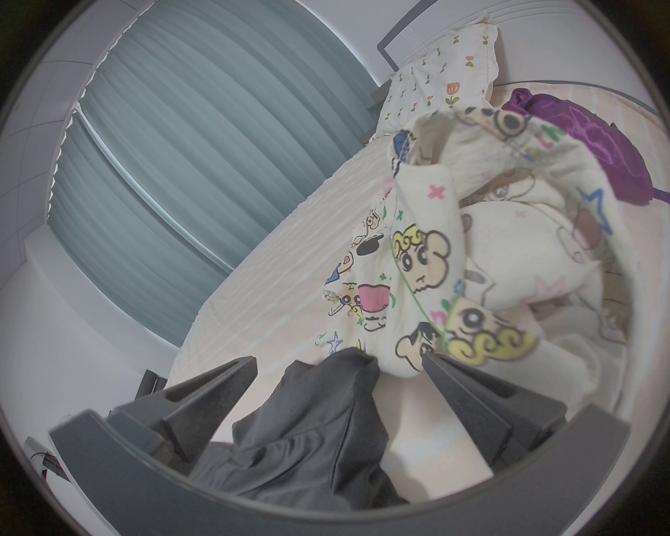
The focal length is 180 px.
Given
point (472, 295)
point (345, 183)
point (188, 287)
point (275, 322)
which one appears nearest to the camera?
point (472, 295)

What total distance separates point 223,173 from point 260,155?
11.44 inches

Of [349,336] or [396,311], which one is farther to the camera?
[349,336]

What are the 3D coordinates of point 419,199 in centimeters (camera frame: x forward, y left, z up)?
(7.5, -3.9, 3.1)

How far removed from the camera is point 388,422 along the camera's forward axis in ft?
0.360

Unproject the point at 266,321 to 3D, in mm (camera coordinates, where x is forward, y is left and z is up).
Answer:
(341, 136, -107)

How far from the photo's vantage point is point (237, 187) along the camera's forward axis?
112.3cm

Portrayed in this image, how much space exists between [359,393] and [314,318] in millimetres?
143

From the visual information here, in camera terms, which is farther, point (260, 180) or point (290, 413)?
point (260, 180)

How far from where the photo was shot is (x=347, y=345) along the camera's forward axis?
0.164 meters

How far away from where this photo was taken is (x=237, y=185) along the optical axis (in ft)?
3.653

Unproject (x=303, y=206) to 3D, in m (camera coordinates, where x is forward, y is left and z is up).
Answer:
(0.843, 0.149, 0.298)

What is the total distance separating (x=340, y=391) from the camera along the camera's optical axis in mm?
126

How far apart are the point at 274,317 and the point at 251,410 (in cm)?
16.9

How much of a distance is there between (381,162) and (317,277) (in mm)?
449

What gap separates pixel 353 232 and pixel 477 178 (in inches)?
9.31

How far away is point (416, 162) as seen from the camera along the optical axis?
0.265ft

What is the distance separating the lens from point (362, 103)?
1015 mm

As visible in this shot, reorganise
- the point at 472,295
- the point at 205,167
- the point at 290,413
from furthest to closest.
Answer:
the point at 205,167 > the point at 290,413 > the point at 472,295

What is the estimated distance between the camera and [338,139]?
1.112 meters

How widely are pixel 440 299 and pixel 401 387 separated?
3.56 inches

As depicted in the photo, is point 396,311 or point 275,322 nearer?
point 396,311

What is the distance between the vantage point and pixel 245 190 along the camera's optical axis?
1144mm
